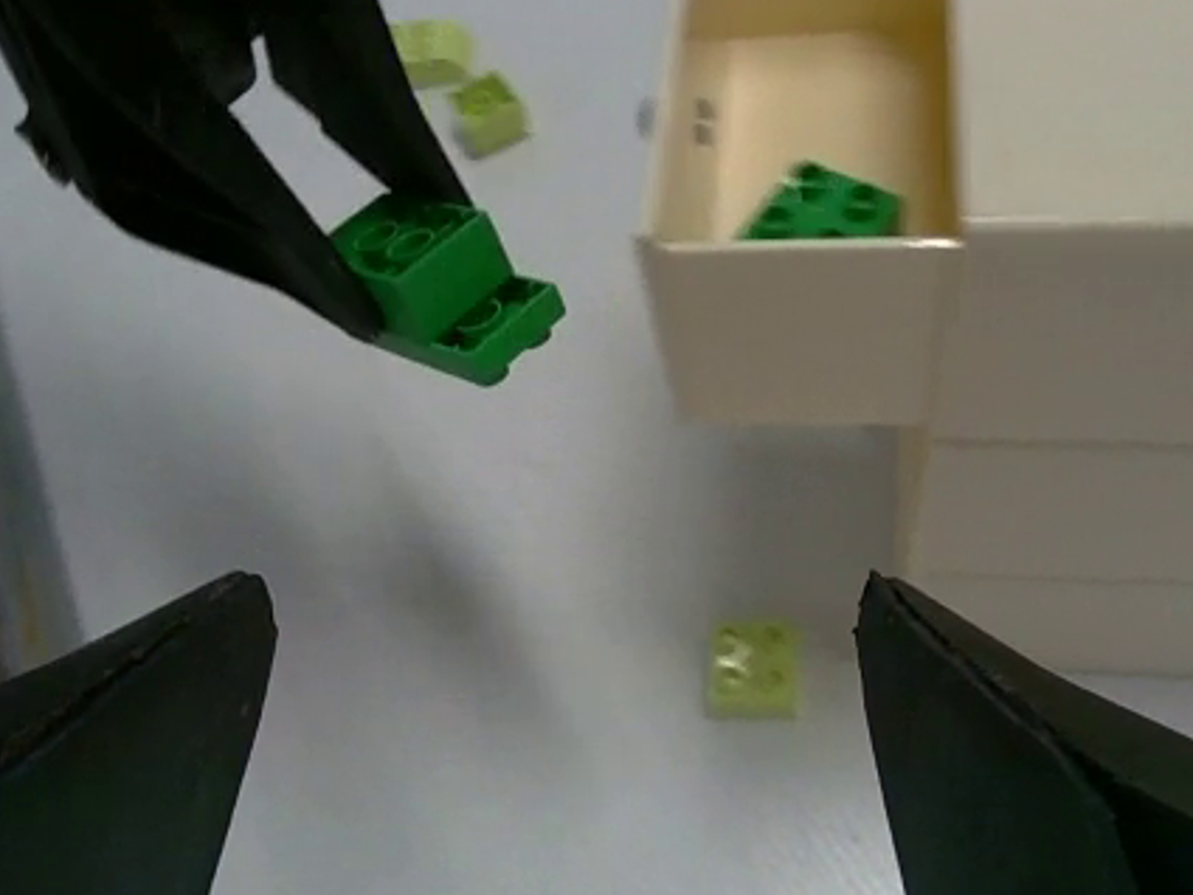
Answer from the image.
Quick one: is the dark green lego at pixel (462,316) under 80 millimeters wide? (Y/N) Y
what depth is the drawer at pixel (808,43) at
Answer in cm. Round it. ~35 centimeters
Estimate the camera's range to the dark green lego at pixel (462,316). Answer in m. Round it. ~0.28 meters
